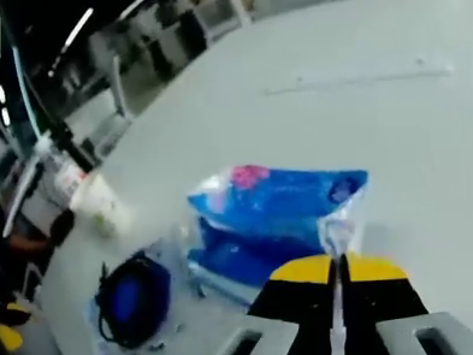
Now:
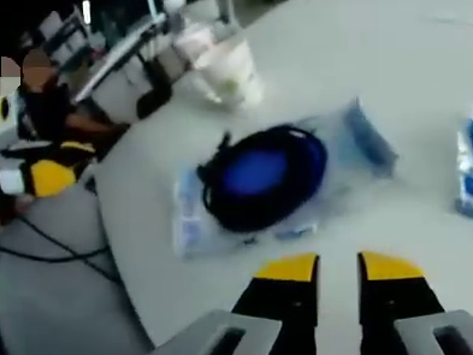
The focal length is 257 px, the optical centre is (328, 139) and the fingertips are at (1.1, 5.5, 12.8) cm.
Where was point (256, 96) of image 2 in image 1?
[126, 219]
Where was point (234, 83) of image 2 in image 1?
[100, 216]
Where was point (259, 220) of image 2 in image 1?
[135, 339]
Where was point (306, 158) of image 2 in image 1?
[155, 284]
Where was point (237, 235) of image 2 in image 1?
[128, 350]
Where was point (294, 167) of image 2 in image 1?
[148, 294]
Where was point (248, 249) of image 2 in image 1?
out of view
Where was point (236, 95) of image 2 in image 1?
[106, 225]
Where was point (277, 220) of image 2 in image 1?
[146, 338]
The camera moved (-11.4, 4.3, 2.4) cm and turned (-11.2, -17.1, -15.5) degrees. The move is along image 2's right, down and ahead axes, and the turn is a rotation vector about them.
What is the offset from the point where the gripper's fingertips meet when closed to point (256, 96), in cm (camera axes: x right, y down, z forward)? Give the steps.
Match in image 1: (126, 219)
Lens distortion: too large to triangulate
Estimated depth ≈ 32.2 cm
Right of the camera ≈ -9.4 cm
Down from the camera ≈ -5.6 cm
From the fingertips = (right, down, depth) − fingertips = (-9.4, -5.6, 32.2) − (1.1, 5.5, 12.8) = (-10.5, -11.1, 19.4) cm
Between the fingers? no
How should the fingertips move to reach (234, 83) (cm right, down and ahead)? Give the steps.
Match in image 1: (100, 216)
Lens distortion: too large to triangulate
Estimated depth ≈ 28.9 cm
Right of the camera ≈ -11.4 cm
Down from the camera ≈ -6.7 cm
From the fingertips = (right, down, depth) − fingertips = (-11.4, -6.7, 28.9) − (1.1, 5.5, 12.8) = (-12.5, -12.2, 16.1) cm
Between the fingers? no
